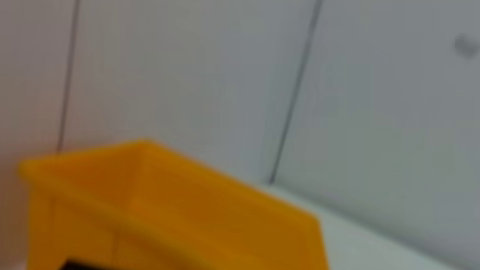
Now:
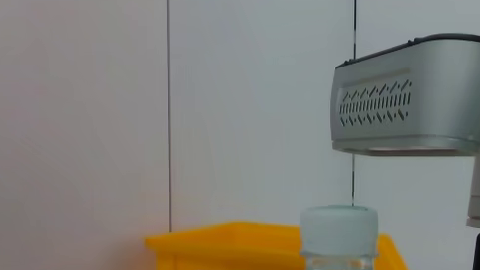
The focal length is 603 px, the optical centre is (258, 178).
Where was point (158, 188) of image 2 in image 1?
[52, 87]
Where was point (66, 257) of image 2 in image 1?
out of view
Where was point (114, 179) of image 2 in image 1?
out of view
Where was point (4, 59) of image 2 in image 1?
out of view
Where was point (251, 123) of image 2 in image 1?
[193, 7]
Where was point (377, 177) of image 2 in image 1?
[326, 83]
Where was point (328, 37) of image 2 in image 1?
out of view
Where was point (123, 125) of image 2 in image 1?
[10, 5]
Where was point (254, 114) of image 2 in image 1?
out of view
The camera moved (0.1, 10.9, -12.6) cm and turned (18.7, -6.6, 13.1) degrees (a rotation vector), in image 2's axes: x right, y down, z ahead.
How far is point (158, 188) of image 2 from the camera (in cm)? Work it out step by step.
Match in image 1: (52, 87)
Lens distortion: small
Without the rotation = (52, 87) rotated by (-18.7, 6.6, -13.1) degrees = (132, 325)
Parallax in y = 325 - 188 = 137 px
Pixels from centre = 325 - 178 = 147 px
Depth = (focal length * move down - pixels from centre * move ahead) / parallax = (603 * 10.9 - 147 * (-12.6)) / 137 = (6572.7 - (-1852.2)) / 137 = 8424.9 / 137 = 61.5 cm
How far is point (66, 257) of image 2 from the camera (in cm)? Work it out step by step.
Match in image 1: out of view, so can't triangulate
Depth by eye: about 52.2 cm
